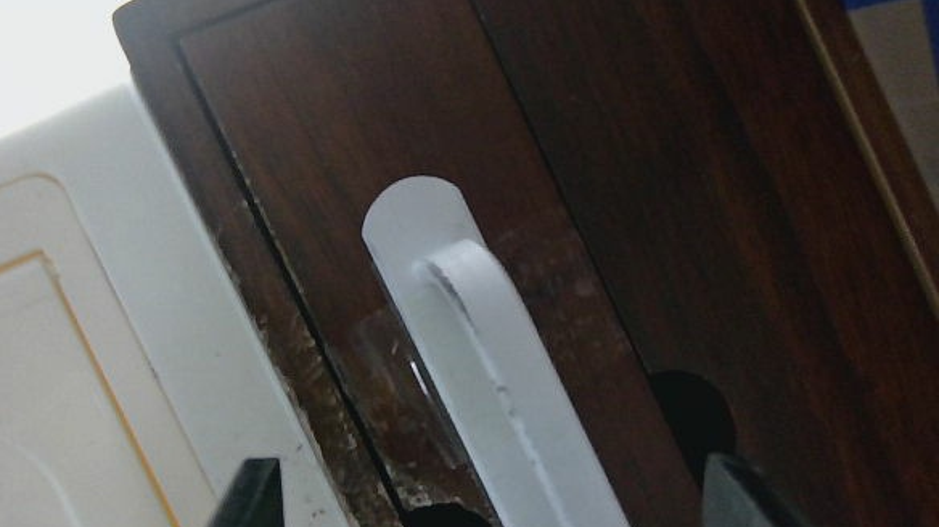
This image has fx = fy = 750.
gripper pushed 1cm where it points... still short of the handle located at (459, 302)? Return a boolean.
true
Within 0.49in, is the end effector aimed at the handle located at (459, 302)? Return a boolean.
false
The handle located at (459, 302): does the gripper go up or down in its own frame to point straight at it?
up
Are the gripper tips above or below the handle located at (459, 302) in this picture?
below
